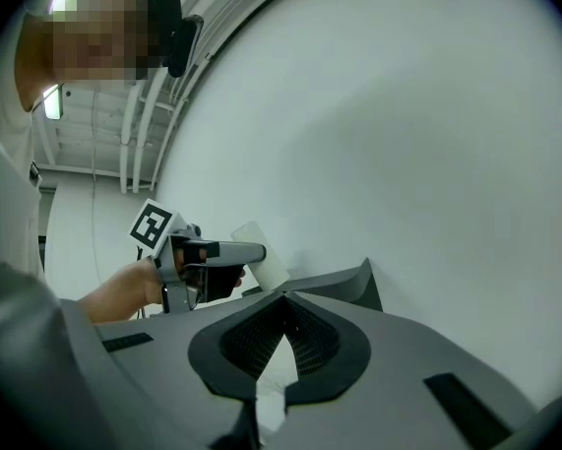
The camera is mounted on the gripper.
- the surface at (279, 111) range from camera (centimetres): 27
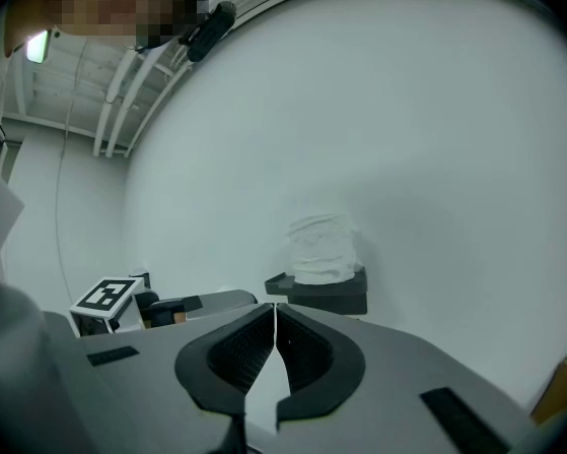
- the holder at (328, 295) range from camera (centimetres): 20
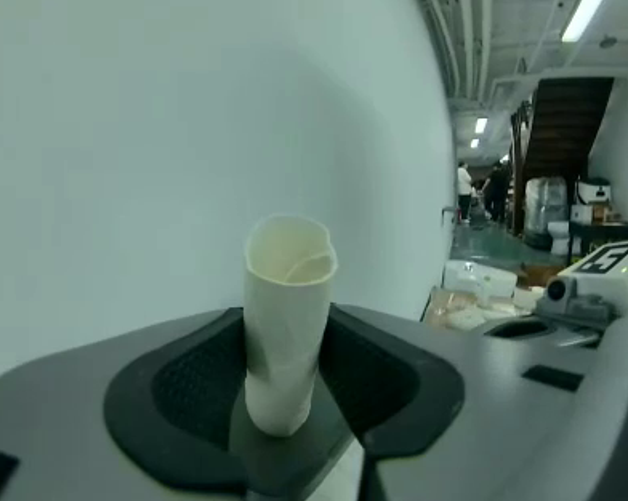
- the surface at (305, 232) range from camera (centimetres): 9
